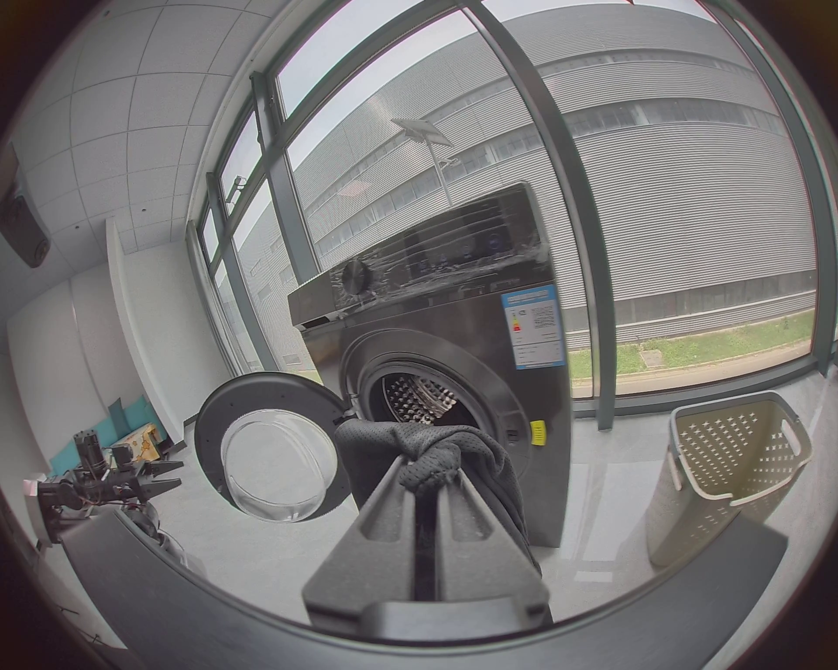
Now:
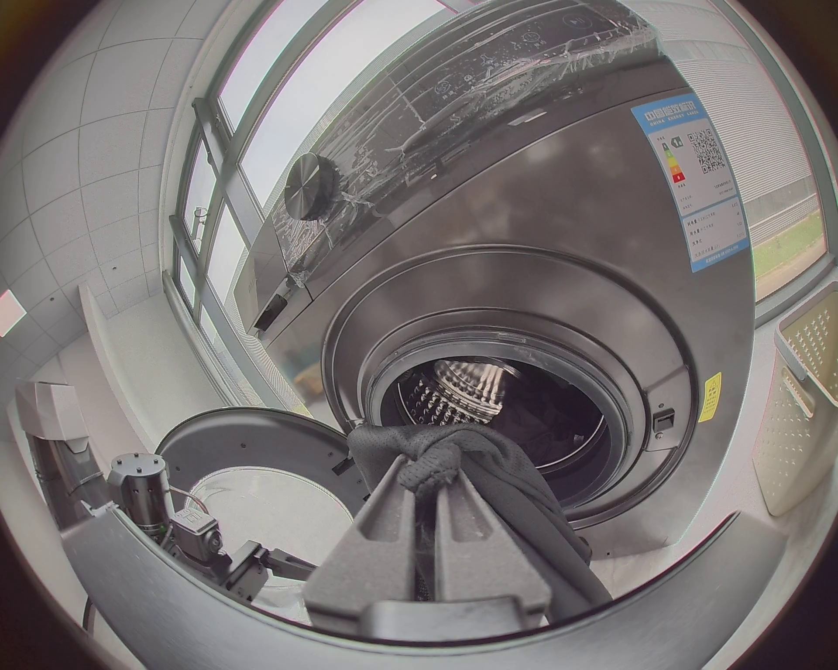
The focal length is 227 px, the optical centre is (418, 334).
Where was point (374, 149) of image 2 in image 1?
[390, 279]
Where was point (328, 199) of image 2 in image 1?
[365, 289]
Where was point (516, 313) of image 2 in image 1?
[438, 363]
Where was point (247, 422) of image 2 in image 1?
[288, 382]
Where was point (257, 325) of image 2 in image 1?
[304, 324]
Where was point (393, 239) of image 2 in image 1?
[393, 318]
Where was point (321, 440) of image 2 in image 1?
[330, 402]
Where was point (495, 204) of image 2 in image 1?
[433, 321]
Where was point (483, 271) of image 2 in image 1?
[425, 343]
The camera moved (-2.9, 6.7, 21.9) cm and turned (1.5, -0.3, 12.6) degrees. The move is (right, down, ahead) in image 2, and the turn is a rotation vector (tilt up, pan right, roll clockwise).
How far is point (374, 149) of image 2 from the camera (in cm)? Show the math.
In image 1: (390, 279)
Lens distortion: too large to triangulate
Depth by eye ≈ 13.4 cm
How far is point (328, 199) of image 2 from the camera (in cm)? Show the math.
In image 1: (365, 289)
Lens distortion: too large to triangulate
Depth by eye ≈ 16.5 cm
